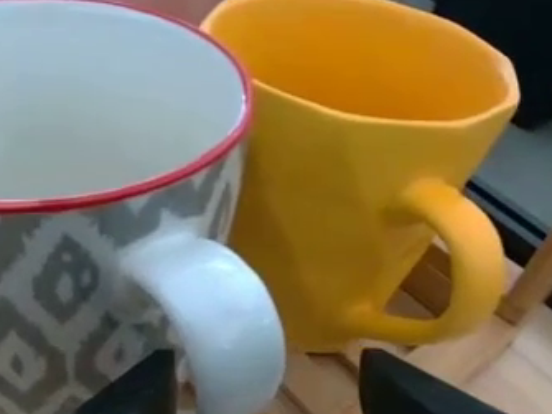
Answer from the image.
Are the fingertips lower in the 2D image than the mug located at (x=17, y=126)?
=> Yes.
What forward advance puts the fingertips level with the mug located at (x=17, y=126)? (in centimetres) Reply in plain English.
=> In the gripper's forward direction, the gap from the tips to the mug located at (x=17, y=126) measures 4.9 centimetres.
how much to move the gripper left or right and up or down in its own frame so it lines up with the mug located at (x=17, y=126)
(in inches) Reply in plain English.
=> The in-plane displacement from the gripper axis to the mug located at (x=17, y=126) amounts to 2.5 inches to the left and 1.7 inches up.
